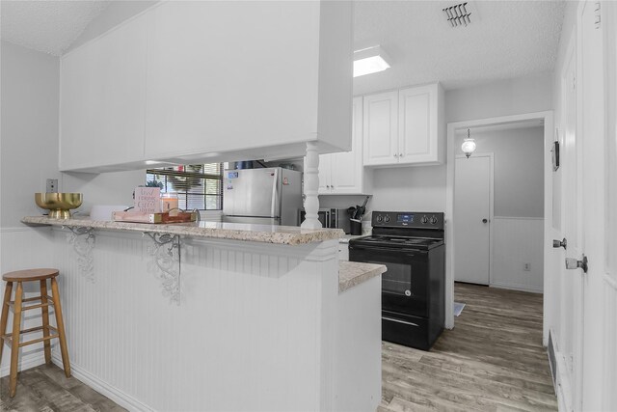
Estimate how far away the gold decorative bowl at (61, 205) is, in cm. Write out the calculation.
Opposite edges: (35, 202), (83, 202)
Actual size ≈ 33.0 cm
Apparent size = 83 - 35 = 48 px
Focal length ≈ 330 px
Depth = focal length · actual size / apparent size = 330 · 33.0 / 48 = 226.9 cm
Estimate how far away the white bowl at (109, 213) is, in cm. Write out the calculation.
Opposite edges: (91, 206), (131, 206)
Actual size ≈ 24.1 cm
Apparent size = 131 - 91 = 40 px
Depth = focal length · actual size / apparent size = 330 · 24.1 / 40 = 198.8 cm
